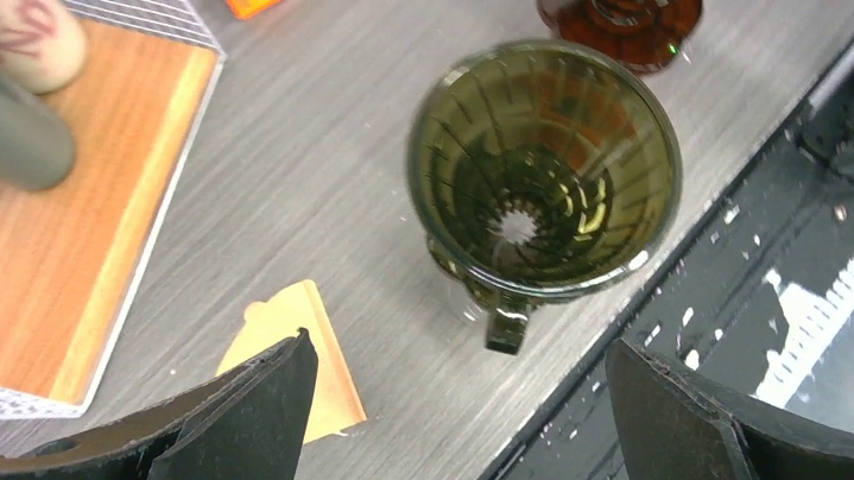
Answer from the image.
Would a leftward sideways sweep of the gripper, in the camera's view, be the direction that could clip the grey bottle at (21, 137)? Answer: Yes.
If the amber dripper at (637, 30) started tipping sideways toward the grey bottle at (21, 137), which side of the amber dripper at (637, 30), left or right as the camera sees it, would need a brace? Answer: Left.
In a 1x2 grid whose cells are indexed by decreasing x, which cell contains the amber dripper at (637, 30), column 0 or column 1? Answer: Column 0.
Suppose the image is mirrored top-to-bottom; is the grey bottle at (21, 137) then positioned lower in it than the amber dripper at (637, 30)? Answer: No.
